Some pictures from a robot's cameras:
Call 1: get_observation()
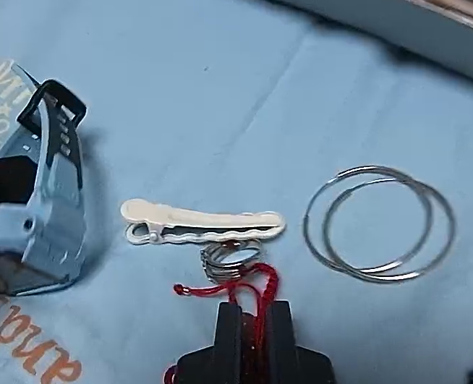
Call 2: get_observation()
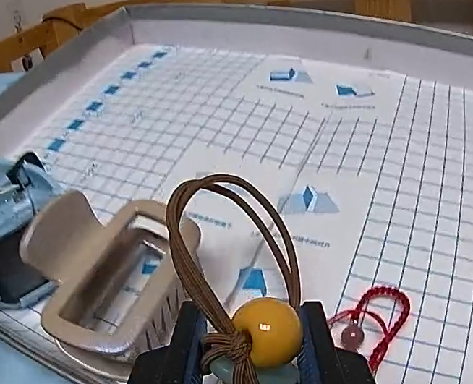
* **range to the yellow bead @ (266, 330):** 0.105 m
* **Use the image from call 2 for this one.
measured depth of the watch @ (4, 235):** 0.150 m
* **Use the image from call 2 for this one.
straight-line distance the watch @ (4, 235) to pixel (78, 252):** 0.032 m
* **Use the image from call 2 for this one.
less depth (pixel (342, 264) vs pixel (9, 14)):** pixel (342, 264)
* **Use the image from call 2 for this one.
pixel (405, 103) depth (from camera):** 0.240 m
